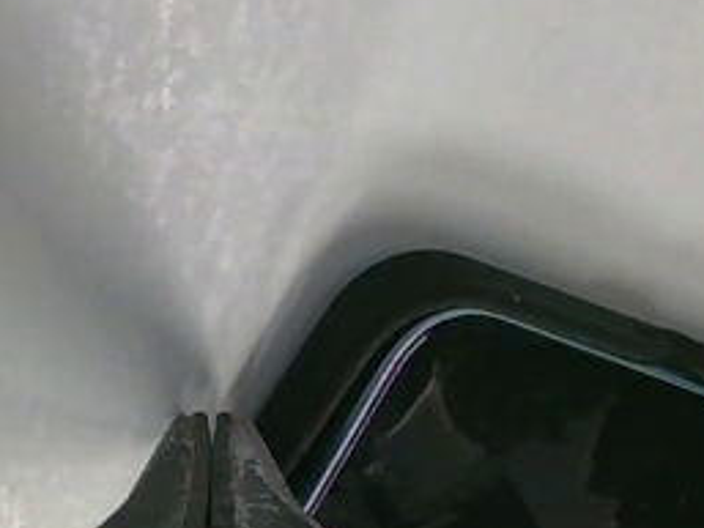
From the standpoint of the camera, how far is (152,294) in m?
0.14

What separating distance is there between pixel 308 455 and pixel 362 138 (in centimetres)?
4.5

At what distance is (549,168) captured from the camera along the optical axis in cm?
15.5

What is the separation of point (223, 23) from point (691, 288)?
0.10 m

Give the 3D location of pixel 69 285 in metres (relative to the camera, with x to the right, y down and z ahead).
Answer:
(-0.036, 0.003, 0.131)

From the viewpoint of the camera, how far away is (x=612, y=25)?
0.15m

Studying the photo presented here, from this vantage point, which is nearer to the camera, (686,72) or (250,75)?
(250,75)

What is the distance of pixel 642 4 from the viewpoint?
147 mm

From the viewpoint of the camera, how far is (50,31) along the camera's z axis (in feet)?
0.37

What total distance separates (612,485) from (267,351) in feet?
0.21

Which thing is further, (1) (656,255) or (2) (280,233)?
(1) (656,255)

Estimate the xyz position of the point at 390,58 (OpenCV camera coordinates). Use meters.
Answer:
(0.004, -0.025, 0.135)

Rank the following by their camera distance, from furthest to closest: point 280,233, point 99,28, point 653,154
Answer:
point 653,154 > point 280,233 > point 99,28

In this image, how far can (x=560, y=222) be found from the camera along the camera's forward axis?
16.2 centimetres

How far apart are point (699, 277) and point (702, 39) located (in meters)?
0.04

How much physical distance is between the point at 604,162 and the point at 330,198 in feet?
0.14

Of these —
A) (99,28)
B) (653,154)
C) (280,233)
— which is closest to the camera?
(99,28)

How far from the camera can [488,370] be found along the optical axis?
15.4 cm

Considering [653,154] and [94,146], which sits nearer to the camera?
[94,146]

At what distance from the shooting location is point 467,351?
151 millimetres

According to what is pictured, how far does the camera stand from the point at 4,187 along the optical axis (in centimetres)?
12.1

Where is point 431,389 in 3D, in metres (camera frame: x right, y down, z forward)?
(0.011, 0.017, 0.152)

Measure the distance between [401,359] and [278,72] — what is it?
0.142ft
